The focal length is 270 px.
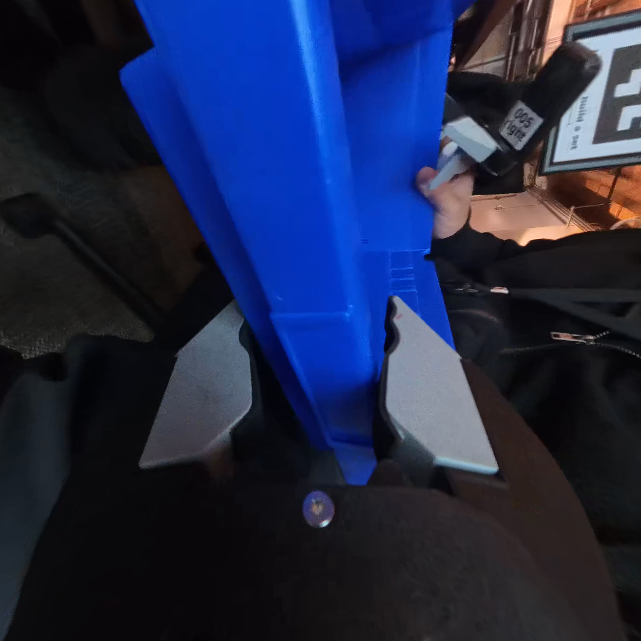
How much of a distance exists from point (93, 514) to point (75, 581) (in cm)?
1.0

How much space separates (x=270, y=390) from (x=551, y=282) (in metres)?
0.393

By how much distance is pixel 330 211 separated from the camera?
0.191 ft

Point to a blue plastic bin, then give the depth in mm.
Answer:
[294,208], 59 mm

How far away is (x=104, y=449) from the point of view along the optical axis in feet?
0.207

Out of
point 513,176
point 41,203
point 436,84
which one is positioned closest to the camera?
point 436,84

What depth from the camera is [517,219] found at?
4.525 m

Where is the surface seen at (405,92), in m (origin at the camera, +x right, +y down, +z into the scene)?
(0.082, -0.218, 0.258)

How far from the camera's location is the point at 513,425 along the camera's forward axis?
0.227ft

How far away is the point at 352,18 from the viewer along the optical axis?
15.3cm

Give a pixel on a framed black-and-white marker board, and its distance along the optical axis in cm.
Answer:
(607,93), 51.5 cm

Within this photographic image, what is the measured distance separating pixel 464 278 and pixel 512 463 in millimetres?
417

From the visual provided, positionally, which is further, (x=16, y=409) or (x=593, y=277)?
(x=593, y=277)

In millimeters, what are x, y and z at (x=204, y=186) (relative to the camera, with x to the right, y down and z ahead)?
(-29, -34, 68)

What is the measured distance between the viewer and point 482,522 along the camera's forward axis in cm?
4.9

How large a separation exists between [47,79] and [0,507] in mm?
577

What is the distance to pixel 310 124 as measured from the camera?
0.158 feet

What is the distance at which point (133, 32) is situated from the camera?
24.13 inches

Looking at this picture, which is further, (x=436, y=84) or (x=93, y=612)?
(x=436, y=84)
